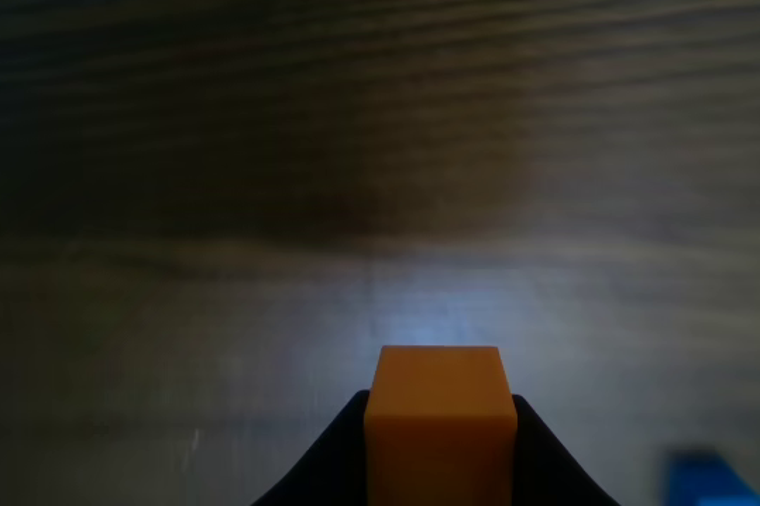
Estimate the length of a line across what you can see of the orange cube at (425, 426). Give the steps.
Actual size ≈ 2.6 cm
Edge pixels: (364, 426), (516, 426)
Size in pixels = 516 − 364 = 152 px
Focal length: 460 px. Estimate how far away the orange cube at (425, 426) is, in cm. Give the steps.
Depth = focal length × actual size / size in pixels = 460 × 2.6 / 152 = 7.9 cm
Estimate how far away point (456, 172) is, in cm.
16.6
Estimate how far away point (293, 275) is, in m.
0.17
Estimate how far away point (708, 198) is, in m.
0.17
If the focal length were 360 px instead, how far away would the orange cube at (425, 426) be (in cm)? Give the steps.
Depth = focal length × actual size / size in pixels = 360 × 2.6 / 152 = 6.2 cm
